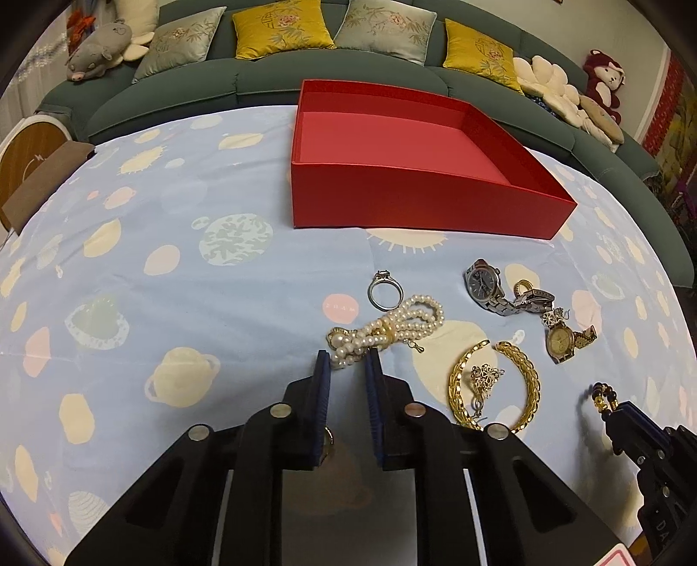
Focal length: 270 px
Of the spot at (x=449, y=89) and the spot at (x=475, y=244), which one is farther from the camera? That would be the spot at (x=449, y=89).
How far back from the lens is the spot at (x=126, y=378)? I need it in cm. Looks like 10.4 centimeters.
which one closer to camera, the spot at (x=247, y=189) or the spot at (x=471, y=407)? Closer: the spot at (x=471, y=407)
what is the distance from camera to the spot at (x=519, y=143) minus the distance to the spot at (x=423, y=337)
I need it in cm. by 8.5 centimeters
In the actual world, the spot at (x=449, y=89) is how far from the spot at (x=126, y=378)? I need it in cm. approx 106.4 centimeters
